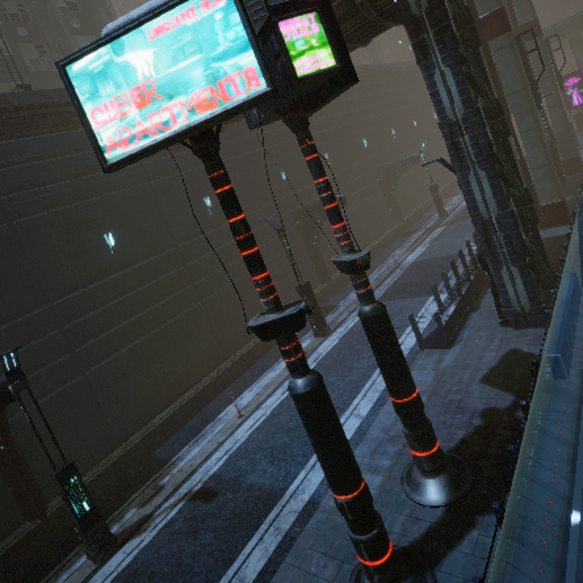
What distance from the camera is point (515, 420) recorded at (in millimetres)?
9984

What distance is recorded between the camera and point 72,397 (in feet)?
49.8

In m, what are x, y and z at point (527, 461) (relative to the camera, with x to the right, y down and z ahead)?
(4.08, 2.89, 7.94)

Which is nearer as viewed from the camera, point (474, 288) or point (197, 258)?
point (474, 288)

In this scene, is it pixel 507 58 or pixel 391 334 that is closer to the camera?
pixel 391 334

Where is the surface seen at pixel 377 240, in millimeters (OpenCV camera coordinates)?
(6472, -3984, 32019)

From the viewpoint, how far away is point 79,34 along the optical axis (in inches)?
1038

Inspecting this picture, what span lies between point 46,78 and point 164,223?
1692 centimetres

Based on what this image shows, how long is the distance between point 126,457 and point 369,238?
22.8m

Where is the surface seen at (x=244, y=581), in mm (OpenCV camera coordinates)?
(-933, 5513, 8846)

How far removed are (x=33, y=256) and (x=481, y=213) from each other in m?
15.0

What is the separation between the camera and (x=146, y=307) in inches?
701

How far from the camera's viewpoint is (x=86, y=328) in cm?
1568

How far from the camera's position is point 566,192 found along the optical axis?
24.8m

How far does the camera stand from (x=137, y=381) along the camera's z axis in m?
17.2

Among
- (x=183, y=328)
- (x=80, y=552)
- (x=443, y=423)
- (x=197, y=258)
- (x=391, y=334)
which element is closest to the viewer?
(x=391, y=334)

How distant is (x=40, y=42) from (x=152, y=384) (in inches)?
973

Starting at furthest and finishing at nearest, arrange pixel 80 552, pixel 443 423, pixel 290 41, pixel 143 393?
pixel 143 393 > pixel 80 552 > pixel 443 423 > pixel 290 41

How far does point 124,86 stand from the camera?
5010mm

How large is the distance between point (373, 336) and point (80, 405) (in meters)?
12.2

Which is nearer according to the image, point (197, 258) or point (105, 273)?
point (105, 273)

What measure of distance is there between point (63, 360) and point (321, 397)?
1208cm

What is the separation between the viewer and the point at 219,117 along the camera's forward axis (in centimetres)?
500
